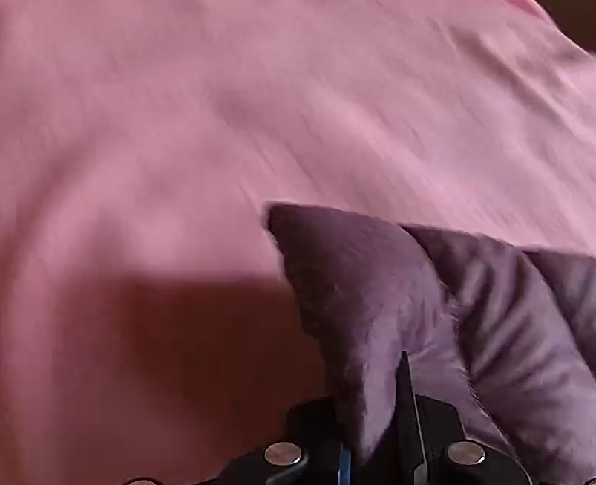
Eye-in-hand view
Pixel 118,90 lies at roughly 224 mm from the camera.
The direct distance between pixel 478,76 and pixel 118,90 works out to 233 mm.
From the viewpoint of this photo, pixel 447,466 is 72 mm away.
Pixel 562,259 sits 193 mm from the camera.
